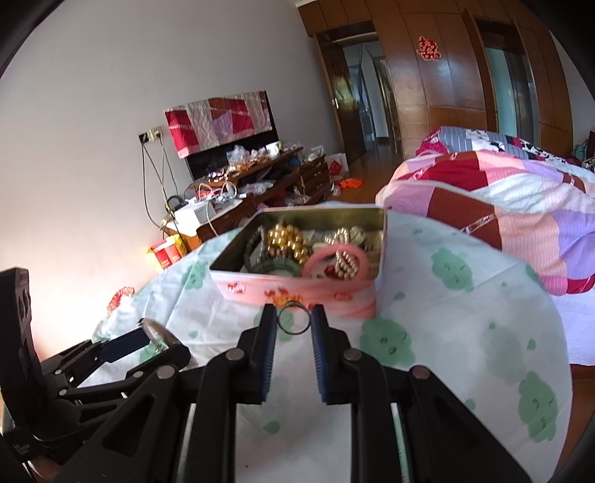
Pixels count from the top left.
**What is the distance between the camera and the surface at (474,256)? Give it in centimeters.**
Roughly 20.8 cm.

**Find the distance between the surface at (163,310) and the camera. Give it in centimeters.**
Roughly 28.5 cm.

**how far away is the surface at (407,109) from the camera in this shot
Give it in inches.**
Roughly 84.7 in.

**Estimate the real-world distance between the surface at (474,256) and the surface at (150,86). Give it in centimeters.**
Roughly 188.1 cm.

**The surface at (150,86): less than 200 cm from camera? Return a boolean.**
True

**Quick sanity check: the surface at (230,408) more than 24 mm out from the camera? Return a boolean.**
True

